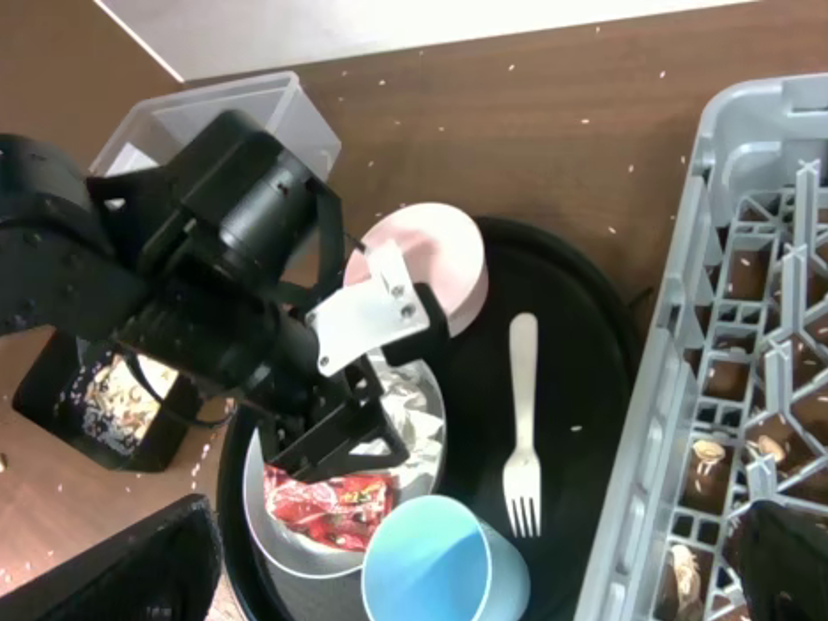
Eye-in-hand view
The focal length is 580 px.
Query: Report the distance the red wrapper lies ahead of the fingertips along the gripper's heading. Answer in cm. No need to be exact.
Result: 26 centimetres forward.
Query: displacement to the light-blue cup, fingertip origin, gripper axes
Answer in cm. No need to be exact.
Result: Looks like 2 centimetres left, 23 centimetres down and 19 centimetres forward.
